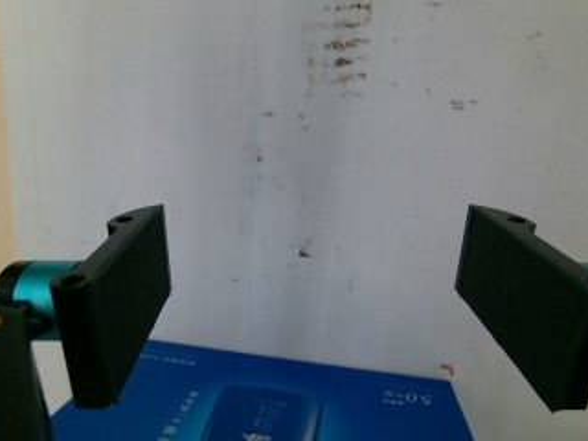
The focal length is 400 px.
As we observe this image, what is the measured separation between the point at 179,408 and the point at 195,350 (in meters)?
0.07

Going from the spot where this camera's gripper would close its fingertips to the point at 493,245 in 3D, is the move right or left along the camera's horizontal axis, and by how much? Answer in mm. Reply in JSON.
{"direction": "right", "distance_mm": 42}

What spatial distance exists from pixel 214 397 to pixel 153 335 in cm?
9.6

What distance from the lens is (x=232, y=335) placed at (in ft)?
1.03

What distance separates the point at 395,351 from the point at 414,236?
88mm

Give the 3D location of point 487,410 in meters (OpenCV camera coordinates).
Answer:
(0.142, 0.140, 0.297)

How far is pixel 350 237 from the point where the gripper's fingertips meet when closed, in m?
0.18

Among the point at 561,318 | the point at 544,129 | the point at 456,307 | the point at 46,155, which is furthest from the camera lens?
the point at 46,155

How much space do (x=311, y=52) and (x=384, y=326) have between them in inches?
7.89

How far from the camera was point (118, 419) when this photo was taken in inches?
8.92

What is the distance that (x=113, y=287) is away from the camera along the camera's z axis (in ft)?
0.24

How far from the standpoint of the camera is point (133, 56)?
0.28 meters

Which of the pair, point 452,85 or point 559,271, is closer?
point 559,271

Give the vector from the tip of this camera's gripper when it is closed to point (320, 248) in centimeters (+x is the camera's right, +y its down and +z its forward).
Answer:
(1.4, 1.3, 17.7)

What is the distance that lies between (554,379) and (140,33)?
30.7cm

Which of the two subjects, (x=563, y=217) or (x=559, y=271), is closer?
(x=559, y=271)

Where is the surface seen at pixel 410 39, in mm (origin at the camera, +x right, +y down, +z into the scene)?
(75, -117, 260)

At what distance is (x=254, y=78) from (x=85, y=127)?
0.14 m

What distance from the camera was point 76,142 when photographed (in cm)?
30.3

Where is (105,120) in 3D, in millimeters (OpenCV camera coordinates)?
(-143, -76, 296)

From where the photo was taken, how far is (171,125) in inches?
11.42

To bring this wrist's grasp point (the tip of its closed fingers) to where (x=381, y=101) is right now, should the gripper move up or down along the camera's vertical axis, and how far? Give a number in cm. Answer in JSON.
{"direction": "up", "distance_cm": 8.7}

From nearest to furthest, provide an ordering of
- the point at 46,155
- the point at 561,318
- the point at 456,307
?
the point at 561,318 → the point at 456,307 → the point at 46,155

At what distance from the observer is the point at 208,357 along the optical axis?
0.996 feet

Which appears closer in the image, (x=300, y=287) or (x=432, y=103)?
(x=432, y=103)

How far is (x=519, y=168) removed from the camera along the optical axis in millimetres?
265

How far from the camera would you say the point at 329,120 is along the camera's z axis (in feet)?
0.90
